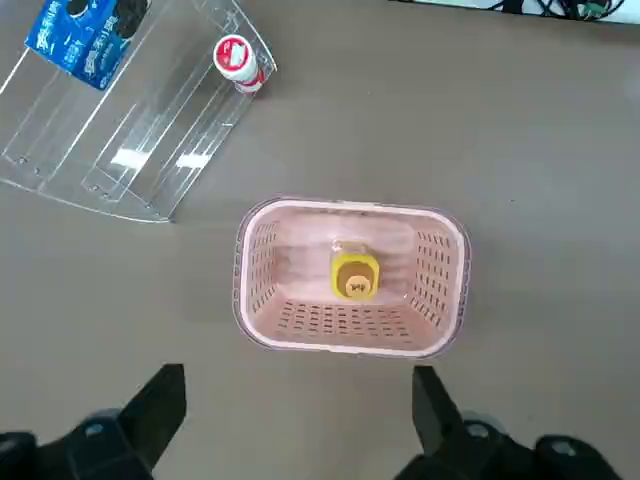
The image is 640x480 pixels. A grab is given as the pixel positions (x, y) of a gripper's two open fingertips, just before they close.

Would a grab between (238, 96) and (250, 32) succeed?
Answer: Yes

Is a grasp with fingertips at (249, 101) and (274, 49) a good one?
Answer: No

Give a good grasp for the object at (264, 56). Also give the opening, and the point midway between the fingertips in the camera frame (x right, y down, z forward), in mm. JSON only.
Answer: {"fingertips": [[235, 91], [242, 34]], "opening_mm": 79, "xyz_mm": [-118, -259, 548]}

